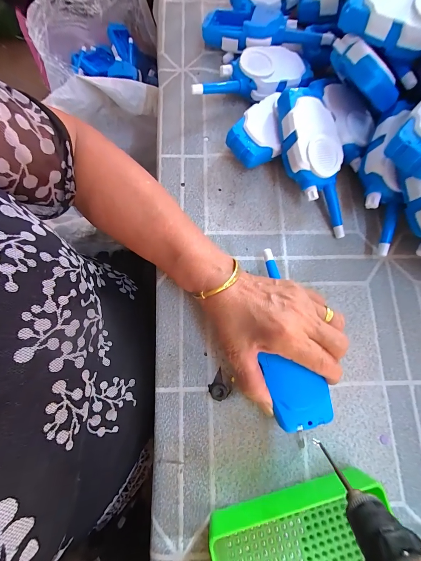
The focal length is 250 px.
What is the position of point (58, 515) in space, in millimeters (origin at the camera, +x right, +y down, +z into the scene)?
(-94, 146, 152)

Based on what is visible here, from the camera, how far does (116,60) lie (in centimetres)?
52.1

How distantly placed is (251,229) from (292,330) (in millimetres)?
138

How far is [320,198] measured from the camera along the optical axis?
281 mm

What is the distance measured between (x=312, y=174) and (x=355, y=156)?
0.218ft

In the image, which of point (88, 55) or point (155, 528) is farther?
point (88, 55)

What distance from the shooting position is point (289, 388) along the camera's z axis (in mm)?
215

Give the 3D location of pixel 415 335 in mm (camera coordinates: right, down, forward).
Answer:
(213, 57, 255)

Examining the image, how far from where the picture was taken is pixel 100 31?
51.1 centimetres

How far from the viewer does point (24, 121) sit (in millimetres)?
191

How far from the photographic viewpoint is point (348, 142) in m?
0.268

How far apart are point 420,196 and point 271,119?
0.169 m

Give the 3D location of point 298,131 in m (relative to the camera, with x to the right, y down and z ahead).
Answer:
(0.089, -0.151, 0.248)

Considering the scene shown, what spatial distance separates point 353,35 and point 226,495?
0.460 m

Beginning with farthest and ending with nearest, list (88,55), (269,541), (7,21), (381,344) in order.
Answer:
(7,21), (88,55), (381,344), (269,541)

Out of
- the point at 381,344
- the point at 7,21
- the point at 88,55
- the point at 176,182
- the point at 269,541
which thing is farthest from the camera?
the point at 7,21

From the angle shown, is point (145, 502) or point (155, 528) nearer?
point (155, 528)

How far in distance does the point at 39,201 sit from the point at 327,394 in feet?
1.021

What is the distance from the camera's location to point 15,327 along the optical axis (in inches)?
5.77

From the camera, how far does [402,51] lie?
0.748ft

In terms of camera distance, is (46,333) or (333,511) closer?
(46,333)

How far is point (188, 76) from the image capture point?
0.326m

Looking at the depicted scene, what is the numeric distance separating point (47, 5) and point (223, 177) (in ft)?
1.583
